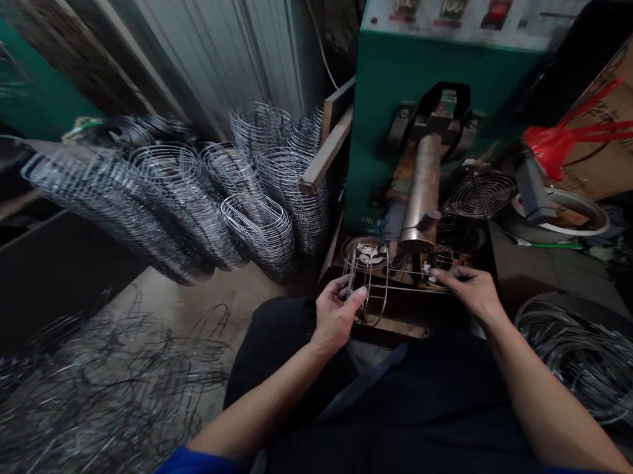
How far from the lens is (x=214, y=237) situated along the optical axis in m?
0.839

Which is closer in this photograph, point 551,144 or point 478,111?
point 478,111

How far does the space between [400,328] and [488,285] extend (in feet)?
2.019

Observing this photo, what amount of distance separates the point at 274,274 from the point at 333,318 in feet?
2.228

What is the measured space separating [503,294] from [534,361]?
479 mm

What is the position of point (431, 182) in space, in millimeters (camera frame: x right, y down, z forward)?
(160, -101, 263)

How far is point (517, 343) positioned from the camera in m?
0.243

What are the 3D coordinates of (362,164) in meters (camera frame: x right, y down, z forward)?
(0.129, -0.261, 0.548)

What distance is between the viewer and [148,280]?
111.1 centimetres

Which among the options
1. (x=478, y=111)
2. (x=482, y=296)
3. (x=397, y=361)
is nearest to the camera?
(x=482, y=296)

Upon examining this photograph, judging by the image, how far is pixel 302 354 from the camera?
0.295m

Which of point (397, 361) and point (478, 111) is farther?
point (397, 361)

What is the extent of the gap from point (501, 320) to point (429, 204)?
24.7 cm

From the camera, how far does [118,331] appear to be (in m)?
1.015

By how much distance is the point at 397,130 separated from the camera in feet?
1.247

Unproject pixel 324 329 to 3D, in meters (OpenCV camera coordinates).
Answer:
(0.013, 0.174, 0.299)

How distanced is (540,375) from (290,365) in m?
0.327

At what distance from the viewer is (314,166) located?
37.9 cm

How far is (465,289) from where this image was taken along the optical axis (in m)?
0.287

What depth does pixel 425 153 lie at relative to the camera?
12.31 inches

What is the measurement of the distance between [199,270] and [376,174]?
3.167ft

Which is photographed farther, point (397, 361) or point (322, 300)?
point (397, 361)

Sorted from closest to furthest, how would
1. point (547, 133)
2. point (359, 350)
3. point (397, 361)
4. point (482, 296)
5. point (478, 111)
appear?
point (482, 296)
point (478, 111)
point (547, 133)
point (397, 361)
point (359, 350)
